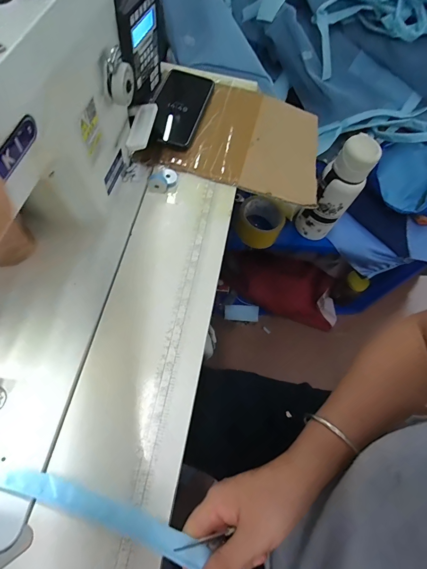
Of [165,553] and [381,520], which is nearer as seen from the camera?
[381,520]

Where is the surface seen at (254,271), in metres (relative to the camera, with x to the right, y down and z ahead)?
(0.141, -0.043, 1.107)

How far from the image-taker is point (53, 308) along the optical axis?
0.358 metres

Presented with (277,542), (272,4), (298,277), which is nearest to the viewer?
(277,542)

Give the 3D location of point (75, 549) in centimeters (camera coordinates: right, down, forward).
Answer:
(-11.9, 22.8, 27.5)

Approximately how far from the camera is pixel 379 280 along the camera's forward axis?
1024 mm

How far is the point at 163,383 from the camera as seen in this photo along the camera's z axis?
1.105ft

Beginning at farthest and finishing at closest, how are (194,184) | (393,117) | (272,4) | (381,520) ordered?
(393,117) → (272,4) → (194,184) → (381,520)

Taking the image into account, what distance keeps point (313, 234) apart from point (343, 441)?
48.3cm

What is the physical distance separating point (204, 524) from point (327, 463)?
4.65 inches

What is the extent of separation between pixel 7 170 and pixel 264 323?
1010 mm

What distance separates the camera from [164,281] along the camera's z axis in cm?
39.1

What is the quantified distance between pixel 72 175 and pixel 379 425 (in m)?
0.405

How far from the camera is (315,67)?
2.441ft

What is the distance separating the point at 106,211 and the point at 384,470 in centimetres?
39.5

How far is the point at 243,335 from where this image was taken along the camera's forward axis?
116.4cm

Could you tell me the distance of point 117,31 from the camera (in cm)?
32.4

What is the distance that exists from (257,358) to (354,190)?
743mm

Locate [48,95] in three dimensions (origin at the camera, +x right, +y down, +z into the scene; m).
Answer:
(-0.132, -0.152, 0.256)

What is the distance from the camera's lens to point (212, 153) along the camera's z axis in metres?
0.470

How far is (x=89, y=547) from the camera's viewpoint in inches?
10.88

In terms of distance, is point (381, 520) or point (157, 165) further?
point (157, 165)

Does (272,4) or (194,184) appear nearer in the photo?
(194,184)
